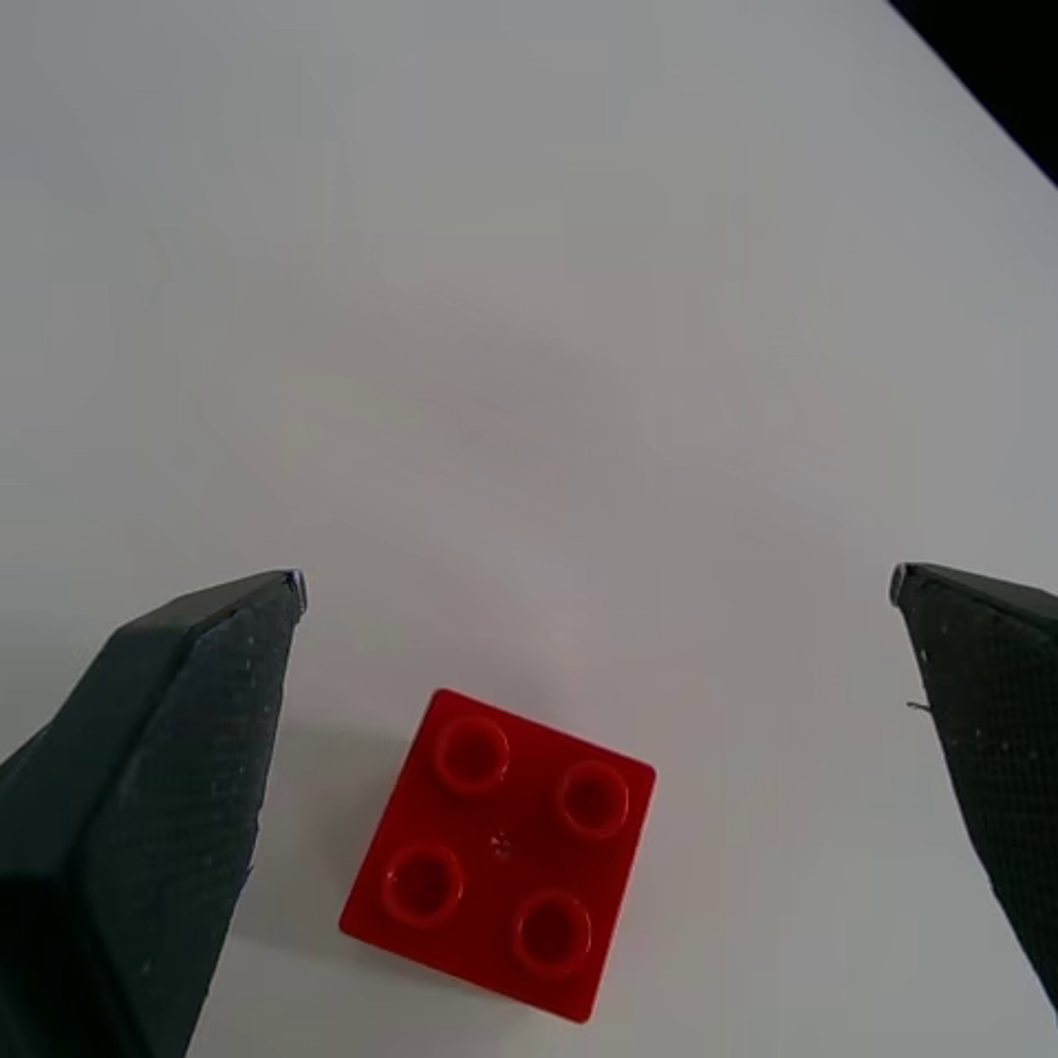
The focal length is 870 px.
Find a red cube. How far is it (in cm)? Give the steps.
Location: (492, 876)
Edges: (460, 978), (554, 731)
Apparent span = √((554 - 460)² + (978 - 731)²) = 264 px
Real span ≈ 3.1 cm
Distance = focal length × real span / apparent span = 870 × 3.1 / 264 = 10.2 cm
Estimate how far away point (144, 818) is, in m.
0.063
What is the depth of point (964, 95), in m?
0.269
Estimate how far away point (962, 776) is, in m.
0.088
